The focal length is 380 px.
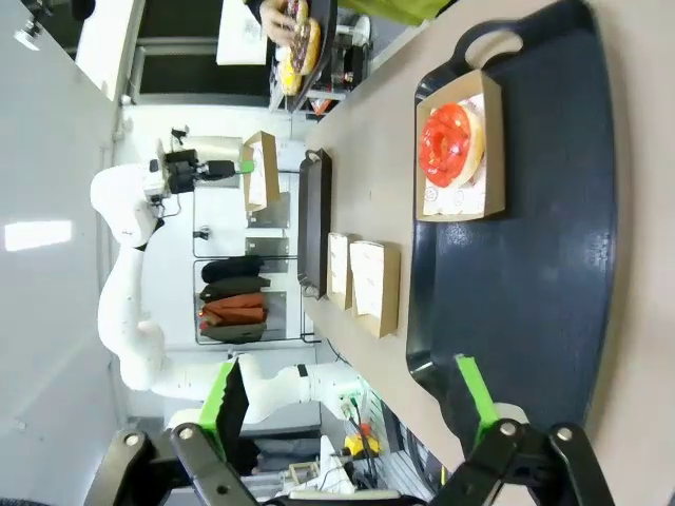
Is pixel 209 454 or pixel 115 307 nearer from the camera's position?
pixel 209 454

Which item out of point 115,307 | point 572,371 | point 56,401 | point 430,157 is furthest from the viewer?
point 56,401

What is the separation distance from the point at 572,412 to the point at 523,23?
13.25 inches

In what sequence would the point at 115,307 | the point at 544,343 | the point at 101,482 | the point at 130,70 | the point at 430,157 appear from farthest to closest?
1. the point at 130,70
2. the point at 115,307
3. the point at 430,157
4. the point at 544,343
5. the point at 101,482

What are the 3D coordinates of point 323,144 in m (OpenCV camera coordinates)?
(-0.041, -0.315, 1.006)

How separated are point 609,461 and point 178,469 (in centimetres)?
29.5

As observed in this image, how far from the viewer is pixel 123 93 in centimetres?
359.7

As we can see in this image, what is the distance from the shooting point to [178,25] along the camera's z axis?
3.648 meters

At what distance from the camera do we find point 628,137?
8.16 inches

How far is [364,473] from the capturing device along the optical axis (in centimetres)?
100.8

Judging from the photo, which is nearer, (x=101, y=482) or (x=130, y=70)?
(x=101, y=482)

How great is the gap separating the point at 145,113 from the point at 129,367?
12.554ft

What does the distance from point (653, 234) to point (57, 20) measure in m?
4.953

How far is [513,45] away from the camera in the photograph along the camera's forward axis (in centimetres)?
30.6

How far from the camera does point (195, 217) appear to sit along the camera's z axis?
4056 mm

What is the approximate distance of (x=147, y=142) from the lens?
3806 millimetres

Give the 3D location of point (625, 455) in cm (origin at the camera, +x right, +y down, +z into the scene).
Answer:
(21.4, 14.5, 20.0)

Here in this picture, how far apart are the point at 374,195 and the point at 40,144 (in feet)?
8.656

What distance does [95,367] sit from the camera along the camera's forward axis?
3.190 meters

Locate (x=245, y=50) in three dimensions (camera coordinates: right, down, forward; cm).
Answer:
(-75.0, -170.3, 270.3)

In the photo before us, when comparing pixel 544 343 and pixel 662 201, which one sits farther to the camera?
pixel 544 343

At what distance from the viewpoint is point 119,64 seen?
3209 millimetres

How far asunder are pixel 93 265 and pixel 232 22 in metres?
2.634
